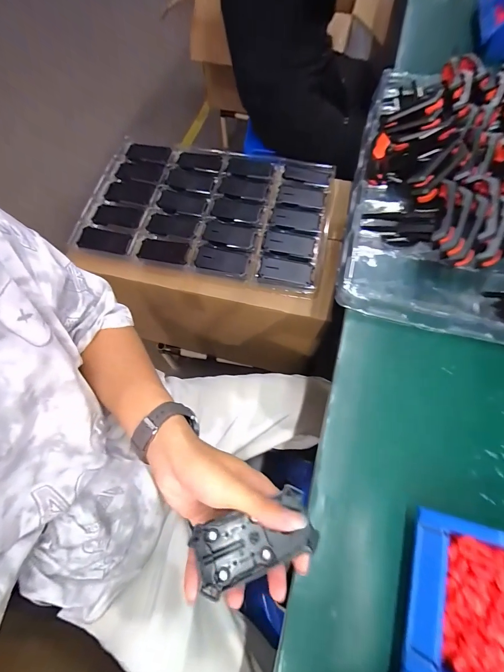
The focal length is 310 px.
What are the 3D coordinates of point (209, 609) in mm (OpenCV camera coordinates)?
(-65, 414, 465)

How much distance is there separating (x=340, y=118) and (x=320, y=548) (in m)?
1.000

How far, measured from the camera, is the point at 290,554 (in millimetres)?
262

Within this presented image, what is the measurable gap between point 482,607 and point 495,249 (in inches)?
14.45

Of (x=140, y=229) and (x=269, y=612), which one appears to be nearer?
(x=269, y=612)

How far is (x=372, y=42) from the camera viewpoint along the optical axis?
50.26 inches

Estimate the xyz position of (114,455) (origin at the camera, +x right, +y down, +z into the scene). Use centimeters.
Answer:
(-18.6, 16.2, 41.5)

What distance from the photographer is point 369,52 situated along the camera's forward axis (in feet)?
4.241

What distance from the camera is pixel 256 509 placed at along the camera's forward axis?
0.255 meters

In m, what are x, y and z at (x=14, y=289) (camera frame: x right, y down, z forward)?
(-0.193, -0.037, 0.249)

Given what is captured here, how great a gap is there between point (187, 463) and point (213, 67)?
1.825m

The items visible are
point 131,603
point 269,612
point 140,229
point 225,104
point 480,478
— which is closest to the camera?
point 480,478

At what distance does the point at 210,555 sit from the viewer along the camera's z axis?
0.259 metres

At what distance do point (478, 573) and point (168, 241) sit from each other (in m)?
0.663

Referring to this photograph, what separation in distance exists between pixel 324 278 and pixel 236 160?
383 millimetres

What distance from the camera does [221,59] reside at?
1278 millimetres

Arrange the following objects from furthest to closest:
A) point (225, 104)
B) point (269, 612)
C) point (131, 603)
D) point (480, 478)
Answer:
point (225, 104) → point (269, 612) → point (131, 603) → point (480, 478)

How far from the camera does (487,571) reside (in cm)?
25.1

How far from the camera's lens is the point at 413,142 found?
476mm

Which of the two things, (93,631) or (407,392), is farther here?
(93,631)

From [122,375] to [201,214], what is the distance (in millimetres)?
452

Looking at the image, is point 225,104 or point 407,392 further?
point 225,104

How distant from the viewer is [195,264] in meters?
0.610
